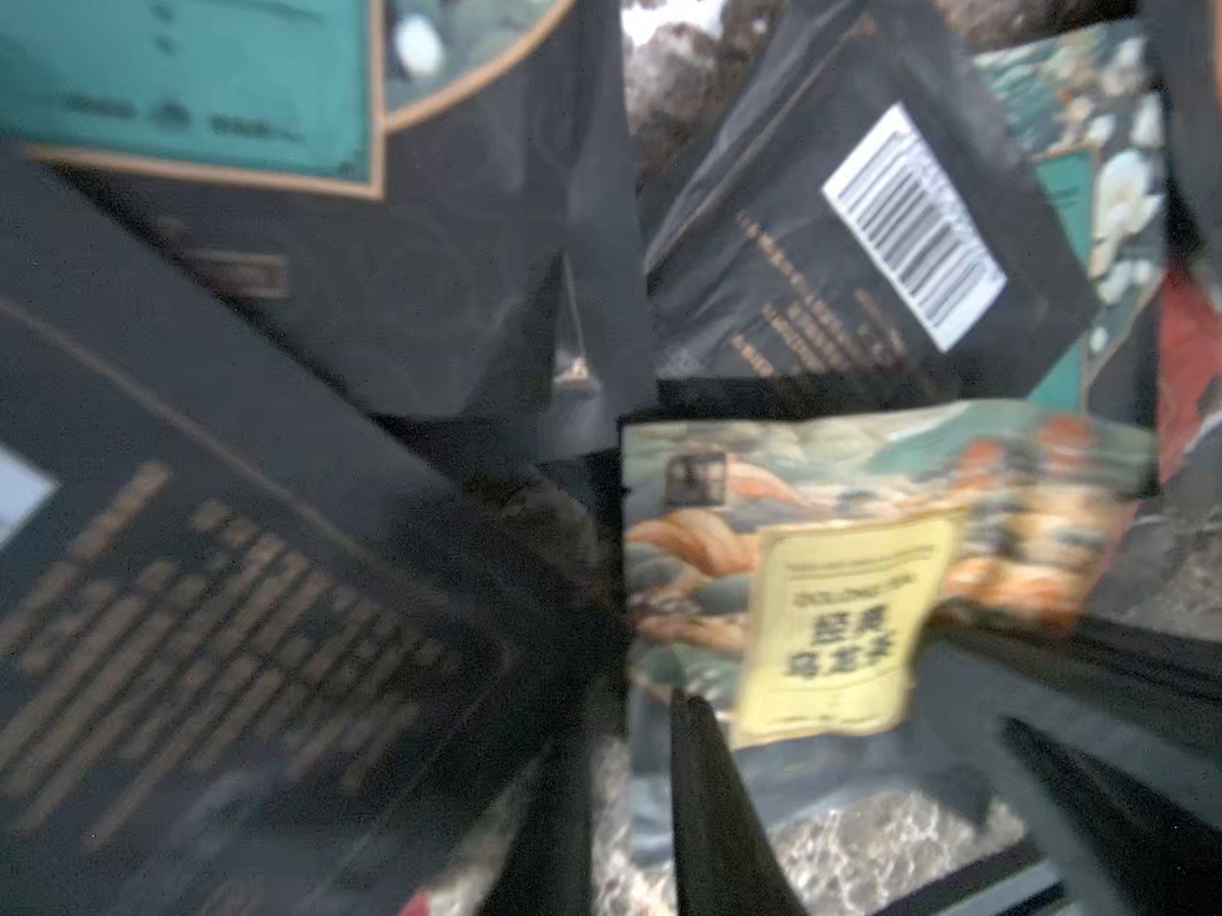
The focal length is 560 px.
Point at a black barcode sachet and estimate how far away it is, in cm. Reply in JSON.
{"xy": [893, 196], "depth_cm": 8.6}
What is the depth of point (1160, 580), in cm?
14.4
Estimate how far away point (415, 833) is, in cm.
7.2
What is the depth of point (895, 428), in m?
0.080
